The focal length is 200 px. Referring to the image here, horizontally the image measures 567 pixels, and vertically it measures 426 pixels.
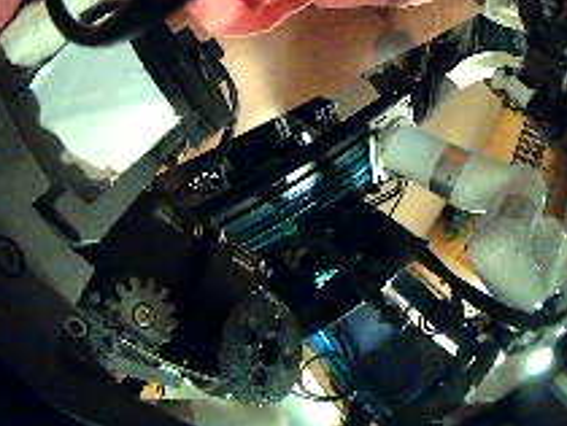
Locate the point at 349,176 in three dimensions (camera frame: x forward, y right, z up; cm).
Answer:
(39.0, 12.7, 6.3)

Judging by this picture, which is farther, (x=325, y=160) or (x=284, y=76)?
(x=325, y=160)

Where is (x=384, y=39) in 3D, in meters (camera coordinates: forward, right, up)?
(0.175, 0.137, 0.198)

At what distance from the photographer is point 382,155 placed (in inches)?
14.55

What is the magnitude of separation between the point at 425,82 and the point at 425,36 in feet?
2.201

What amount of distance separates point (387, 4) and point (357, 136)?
8.63 inches

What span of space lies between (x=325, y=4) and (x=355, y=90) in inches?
43.42

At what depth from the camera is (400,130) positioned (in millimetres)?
336

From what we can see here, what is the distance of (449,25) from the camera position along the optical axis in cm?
20.7

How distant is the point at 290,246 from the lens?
1.457ft

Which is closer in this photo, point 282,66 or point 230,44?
point 230,44

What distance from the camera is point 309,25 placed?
133mm

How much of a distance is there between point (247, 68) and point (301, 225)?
314 millimetres

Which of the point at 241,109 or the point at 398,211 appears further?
the point at 398,211

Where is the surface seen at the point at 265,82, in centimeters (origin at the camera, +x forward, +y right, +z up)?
(15.8, -1.6, 11.5)

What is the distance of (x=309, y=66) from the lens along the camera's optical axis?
0.535 ft

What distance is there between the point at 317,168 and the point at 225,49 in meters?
0.245

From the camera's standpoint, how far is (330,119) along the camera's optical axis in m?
0.336

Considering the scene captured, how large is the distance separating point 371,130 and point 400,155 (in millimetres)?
73

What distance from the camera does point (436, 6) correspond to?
169 mm

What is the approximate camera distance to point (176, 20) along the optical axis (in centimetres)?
9.2

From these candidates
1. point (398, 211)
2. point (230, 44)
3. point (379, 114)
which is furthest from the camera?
point (398, 211)

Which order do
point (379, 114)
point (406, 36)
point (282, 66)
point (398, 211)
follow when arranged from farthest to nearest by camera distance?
point (398, 211) > point (379, 114) > point (406, 36) > point (282, 66)
